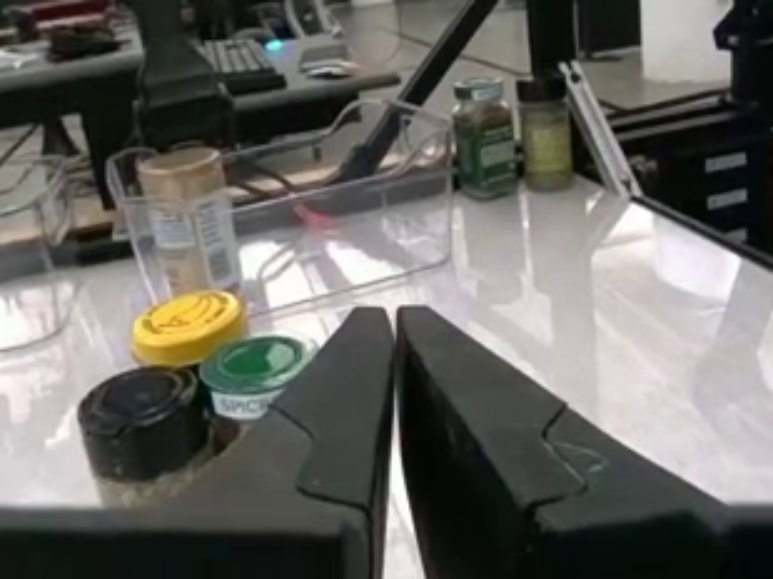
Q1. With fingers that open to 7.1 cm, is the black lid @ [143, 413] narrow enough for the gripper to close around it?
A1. Yes.

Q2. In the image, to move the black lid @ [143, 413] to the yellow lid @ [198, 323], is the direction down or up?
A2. Up.

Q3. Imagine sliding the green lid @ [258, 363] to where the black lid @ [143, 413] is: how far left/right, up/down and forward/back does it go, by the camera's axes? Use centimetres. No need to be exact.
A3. 4 cm left, 1 cm down, 2 cm back.

